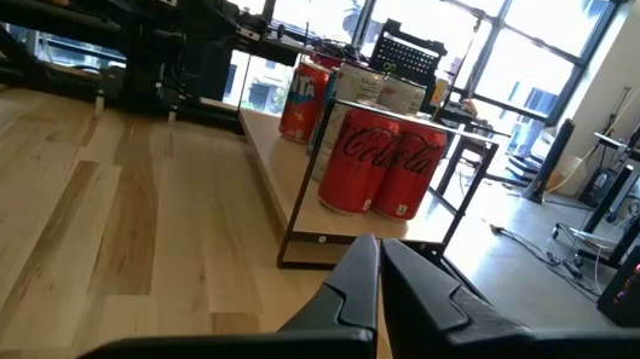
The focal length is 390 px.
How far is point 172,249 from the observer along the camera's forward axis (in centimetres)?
37.7

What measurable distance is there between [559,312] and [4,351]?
2685 millimetres

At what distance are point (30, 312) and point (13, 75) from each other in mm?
493

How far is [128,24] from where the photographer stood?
24.28 inches

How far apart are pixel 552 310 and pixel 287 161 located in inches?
93.41

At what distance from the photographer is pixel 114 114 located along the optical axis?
64.0 cm

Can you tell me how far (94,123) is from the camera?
584 millimetres

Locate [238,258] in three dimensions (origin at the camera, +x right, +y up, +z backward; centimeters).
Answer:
(-8.0, -7.9, -39.6)

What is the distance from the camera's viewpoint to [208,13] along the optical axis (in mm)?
498

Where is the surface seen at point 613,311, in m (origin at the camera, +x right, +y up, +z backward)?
(1.916, -0.861, -2.384)

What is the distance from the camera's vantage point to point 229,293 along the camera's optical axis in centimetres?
34.7

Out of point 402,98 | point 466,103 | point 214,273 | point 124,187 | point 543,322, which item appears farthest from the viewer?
point 466,103

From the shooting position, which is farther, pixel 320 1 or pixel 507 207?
pixel 507 207

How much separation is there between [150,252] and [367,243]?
12.57 inches

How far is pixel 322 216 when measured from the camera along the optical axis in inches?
16.96

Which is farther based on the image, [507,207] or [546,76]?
[546,76]

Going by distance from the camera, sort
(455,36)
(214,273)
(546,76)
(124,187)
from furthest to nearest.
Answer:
(546,76), (455,36), (124,187), (214,273)

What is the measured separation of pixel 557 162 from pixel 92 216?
498.3 cm

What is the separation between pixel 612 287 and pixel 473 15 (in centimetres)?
265.6

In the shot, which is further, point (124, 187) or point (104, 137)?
point (104, 137)

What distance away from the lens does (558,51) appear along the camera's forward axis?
4103 millimetres

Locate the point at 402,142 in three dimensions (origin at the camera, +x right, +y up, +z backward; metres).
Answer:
(0.093, 0.042, -0.438)

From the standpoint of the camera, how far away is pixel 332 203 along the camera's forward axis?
44.0 centimetres
